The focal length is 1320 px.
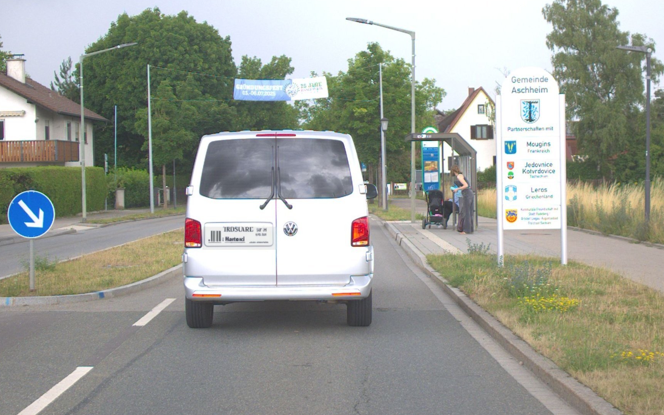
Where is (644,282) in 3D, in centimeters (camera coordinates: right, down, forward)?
(402, 96, 1694)

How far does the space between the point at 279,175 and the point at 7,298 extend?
5.14m

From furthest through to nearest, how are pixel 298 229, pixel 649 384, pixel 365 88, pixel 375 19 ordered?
1. pixel 365 88
2. pixel 375 19
3. pixel 298 229
4. pixel 649 384

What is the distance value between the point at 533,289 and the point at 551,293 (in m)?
0.33

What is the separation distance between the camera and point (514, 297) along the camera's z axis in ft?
47.7

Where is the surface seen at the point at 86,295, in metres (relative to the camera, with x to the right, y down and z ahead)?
(-3.02, 1.07, 16.19)

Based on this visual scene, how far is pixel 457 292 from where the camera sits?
16.8m

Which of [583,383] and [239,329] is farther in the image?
[239,329]

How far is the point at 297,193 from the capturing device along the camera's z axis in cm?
1218

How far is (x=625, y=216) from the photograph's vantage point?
3180 cm

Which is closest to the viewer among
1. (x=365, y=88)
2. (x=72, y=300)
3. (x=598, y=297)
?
(x=598, y=297)

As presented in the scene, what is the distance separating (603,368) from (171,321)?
228 inches

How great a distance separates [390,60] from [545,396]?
188 feet

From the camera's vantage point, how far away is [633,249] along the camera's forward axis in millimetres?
25302

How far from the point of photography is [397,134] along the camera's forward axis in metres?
65.1

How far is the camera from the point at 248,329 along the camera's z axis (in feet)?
41.1

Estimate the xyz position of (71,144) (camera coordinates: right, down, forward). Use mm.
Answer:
(-14718, -3526, 74249)

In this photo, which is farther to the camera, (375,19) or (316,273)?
(375,19)

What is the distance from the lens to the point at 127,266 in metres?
21.3

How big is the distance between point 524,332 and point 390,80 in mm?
54518

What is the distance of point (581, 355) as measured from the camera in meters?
9.60

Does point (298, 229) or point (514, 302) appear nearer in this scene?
point (298, 229)

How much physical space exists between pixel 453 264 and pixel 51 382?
37.3ft
